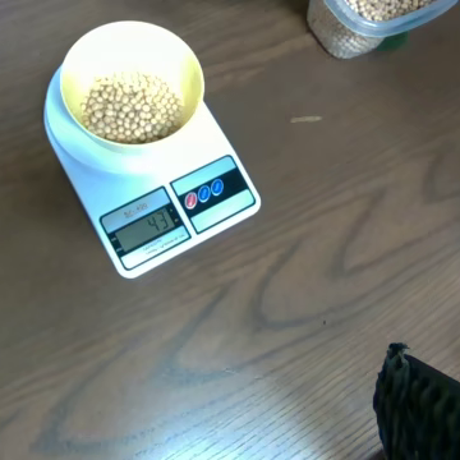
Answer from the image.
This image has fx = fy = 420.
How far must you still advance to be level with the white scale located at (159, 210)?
28.0 cm

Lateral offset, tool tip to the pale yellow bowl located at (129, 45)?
left: 5.1 cm

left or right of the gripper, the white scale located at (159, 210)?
left

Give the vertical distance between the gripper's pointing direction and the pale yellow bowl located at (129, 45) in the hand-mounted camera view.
up: 5.8 cm

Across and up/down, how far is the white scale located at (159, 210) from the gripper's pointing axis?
left: 2.5 cm; down: 7.9 cm

